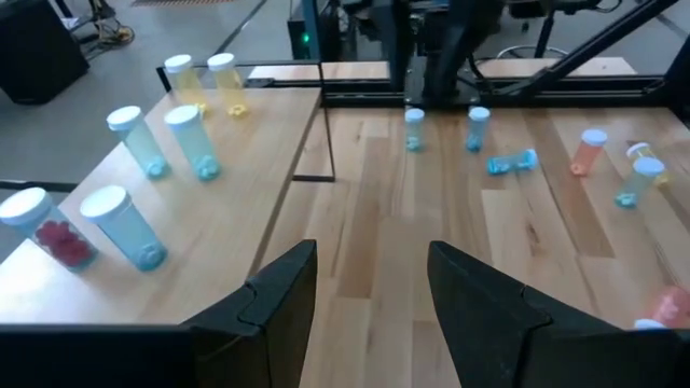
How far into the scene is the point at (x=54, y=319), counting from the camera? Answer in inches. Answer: Close to 8.7 in.
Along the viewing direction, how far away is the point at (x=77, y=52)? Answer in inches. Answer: Close to 106.7 in.
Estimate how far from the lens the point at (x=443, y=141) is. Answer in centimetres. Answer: About 54.5 cm.
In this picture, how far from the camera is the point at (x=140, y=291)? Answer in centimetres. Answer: Close to 23.1 cm.
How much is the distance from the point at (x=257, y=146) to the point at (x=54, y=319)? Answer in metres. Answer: Close to 0.198 m.
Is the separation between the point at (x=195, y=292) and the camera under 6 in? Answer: No.
